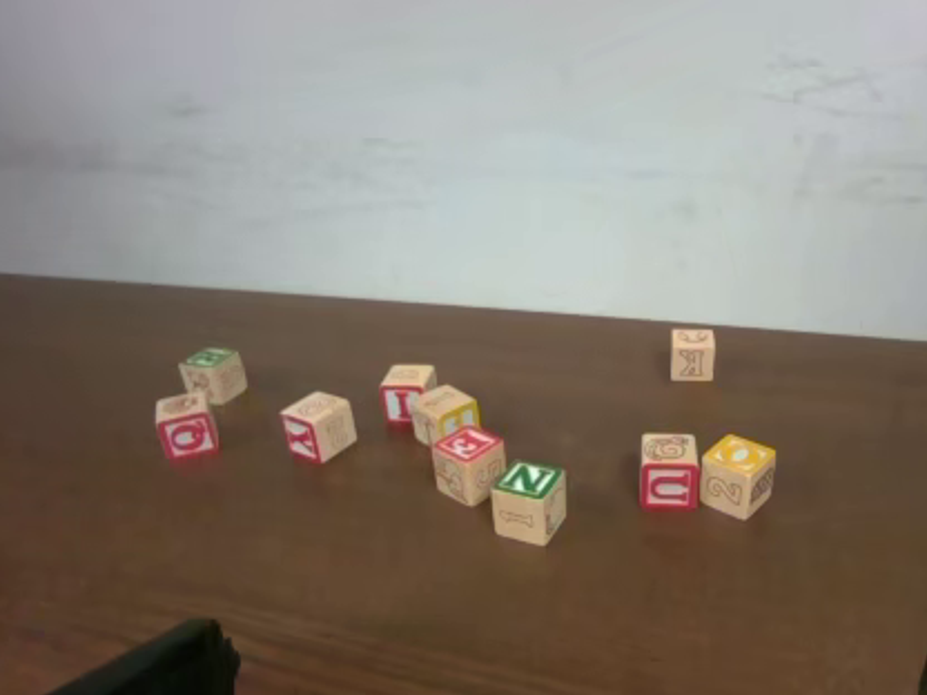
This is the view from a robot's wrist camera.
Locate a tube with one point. can't see any tube
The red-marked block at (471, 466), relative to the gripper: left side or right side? left
